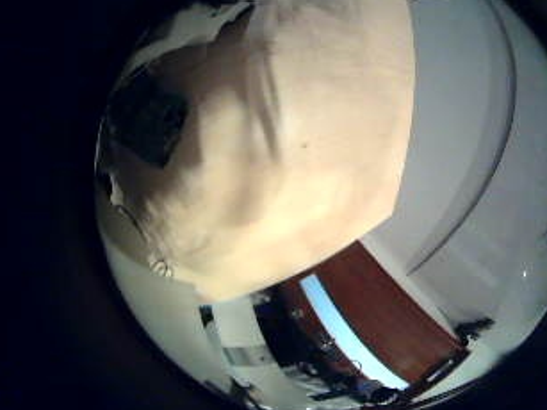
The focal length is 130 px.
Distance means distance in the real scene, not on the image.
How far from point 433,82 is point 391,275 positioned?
147.3 cm

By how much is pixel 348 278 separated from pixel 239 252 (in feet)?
4.703

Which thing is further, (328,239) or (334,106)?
(328,239)

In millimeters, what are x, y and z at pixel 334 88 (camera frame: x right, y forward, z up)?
(29, 56, 70)

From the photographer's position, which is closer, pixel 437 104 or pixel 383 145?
pixel 383 145

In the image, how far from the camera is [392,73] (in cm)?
4.2

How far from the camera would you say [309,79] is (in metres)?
0.053

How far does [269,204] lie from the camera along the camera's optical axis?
0.342 ft

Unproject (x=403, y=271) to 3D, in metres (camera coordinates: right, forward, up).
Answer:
(1.069, 0.781, -0.710)

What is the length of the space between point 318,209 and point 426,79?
24.87 inches

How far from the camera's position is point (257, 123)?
0.069m

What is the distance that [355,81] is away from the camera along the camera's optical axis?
0.051 m

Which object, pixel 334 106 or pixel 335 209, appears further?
pixel 335 209

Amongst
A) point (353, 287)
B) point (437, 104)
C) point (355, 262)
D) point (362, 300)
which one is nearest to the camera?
point (437, 104)

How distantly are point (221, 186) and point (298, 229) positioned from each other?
0.252ft

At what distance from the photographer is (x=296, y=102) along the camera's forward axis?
0.062 m

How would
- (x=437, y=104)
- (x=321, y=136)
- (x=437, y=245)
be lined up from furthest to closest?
(x=437, y=245) > (x=437, y=104) > (x=321, y=136)

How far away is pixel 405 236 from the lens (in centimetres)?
62.4

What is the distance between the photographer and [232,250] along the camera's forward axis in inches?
5.10

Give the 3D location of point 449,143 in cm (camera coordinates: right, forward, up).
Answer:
(59.5, 14.6, 20.0)

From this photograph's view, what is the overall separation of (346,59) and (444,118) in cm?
56.3

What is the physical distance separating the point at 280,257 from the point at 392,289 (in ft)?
4.556

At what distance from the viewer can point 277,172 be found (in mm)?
89
